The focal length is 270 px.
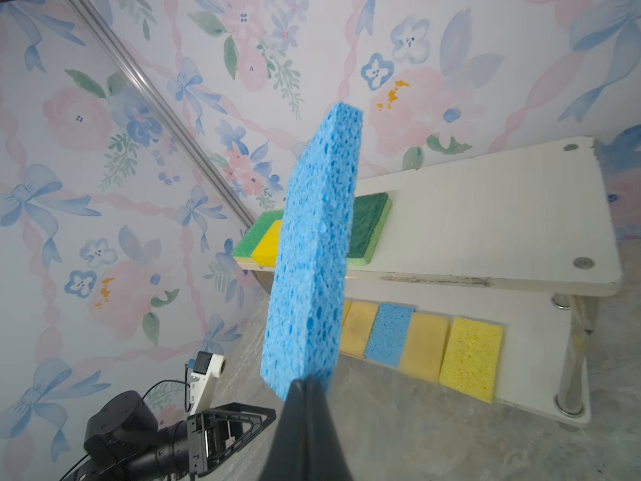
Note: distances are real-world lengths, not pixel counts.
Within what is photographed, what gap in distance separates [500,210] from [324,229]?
11.34 inches

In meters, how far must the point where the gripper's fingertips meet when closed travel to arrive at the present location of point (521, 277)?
0.242

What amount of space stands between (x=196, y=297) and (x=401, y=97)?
2.524 feet

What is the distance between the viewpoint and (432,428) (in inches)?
19.72

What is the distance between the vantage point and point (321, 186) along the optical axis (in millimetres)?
109

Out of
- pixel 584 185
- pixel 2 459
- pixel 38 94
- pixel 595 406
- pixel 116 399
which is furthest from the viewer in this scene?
pixel 38 94

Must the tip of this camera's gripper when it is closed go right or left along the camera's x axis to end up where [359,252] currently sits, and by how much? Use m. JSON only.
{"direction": "right", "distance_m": 0.055}

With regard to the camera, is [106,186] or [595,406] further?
[106,186]

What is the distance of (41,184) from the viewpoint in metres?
0.554

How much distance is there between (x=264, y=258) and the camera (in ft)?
1.458

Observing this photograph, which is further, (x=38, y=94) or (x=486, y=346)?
(x=38, y=94)

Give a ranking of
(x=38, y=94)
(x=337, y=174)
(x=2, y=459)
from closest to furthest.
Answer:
(x=337, y=174) < (x=2, y=459) < (x=38, y=94)

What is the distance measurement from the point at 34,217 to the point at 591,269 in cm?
89.0

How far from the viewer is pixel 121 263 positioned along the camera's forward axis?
67.3 centimetres

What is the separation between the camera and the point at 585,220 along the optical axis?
260mm

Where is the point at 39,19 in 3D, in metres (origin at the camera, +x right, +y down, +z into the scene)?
(-0.644, -0.476, 0.578)

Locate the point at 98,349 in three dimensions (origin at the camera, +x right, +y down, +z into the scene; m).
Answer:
(-0.539, 0.247, 0.622)

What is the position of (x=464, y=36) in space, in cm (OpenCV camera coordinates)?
(23.7, -31.8, 46.3)

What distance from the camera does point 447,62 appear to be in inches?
19.49

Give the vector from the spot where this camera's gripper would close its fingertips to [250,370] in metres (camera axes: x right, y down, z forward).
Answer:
(-0.202, 0.309, 0.691)

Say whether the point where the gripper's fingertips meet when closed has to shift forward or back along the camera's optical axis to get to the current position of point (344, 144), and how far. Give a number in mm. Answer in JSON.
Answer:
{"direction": "forward", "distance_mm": 18}

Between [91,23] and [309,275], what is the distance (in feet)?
3.146

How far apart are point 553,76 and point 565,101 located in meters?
0.047

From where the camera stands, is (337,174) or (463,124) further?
(463,124)

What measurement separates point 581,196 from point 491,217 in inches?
2.91

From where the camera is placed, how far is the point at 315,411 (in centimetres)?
7.5

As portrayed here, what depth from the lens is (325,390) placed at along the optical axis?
0.092 metres
